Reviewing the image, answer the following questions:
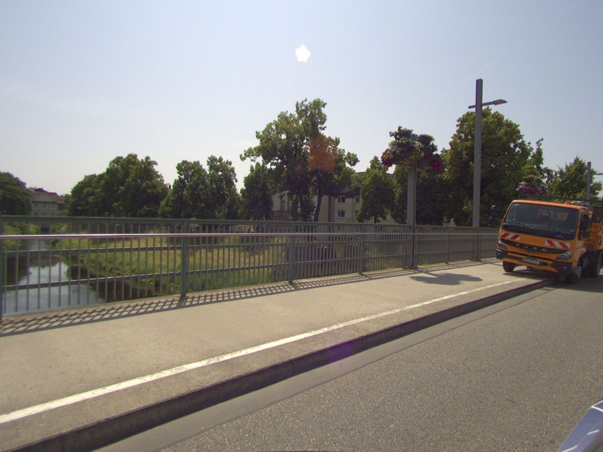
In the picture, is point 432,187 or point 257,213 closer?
point 432,187

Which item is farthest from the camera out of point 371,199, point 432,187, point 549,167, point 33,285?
point 549,167

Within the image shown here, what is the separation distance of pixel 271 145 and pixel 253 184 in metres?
19.0

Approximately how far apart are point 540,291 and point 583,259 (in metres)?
3.20

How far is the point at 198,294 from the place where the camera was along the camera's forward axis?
126 feet

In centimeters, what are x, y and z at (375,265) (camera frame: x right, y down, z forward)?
(201, 104, 1020)

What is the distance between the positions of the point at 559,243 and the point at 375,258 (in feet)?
16.2

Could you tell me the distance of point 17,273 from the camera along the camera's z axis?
16.4 ft

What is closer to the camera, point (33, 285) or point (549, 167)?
point (33, 285)

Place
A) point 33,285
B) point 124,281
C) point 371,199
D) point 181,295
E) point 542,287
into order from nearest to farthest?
point 33,285 < point 124,281 < point 542,287 < point 181,295 < point 371,199

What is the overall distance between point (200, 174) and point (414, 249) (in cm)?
6932

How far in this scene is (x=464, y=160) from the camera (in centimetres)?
4339

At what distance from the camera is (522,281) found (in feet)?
30.3

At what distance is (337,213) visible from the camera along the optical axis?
73.0 metres

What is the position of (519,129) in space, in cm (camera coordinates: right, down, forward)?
(2303, -986, 3941)

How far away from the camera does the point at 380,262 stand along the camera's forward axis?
34.7ft

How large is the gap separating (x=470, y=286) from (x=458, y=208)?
126 feet

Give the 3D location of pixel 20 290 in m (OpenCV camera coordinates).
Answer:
(-3.61, 0.80, 4.84)

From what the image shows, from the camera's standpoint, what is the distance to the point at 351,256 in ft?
31.1

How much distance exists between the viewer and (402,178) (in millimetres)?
51353

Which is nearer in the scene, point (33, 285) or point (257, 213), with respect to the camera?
point (33, 285)

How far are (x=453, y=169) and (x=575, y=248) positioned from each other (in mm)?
35730

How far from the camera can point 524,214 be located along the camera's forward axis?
11.9 metres
